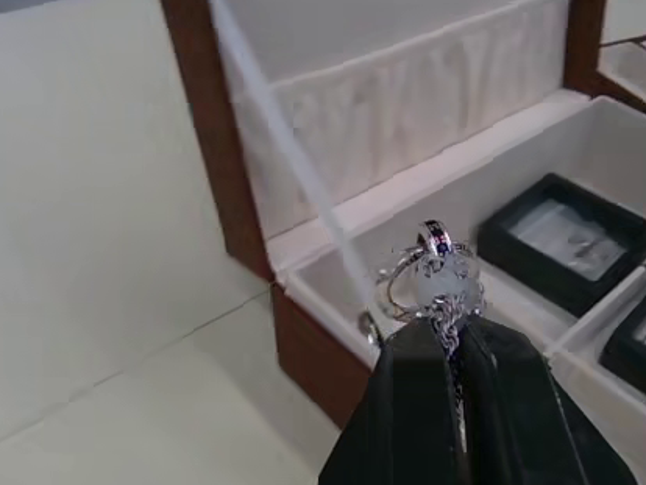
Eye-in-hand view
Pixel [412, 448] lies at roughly 64 millimeters from the camera.
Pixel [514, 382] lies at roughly 72 millimeters from the camera.
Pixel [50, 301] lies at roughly 308 millimeters from the camera.
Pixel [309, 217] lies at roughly 258 millimeters from the camera.
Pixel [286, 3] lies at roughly 219 millimeters from the camera.
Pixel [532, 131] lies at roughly 304 millimeters from the camera.
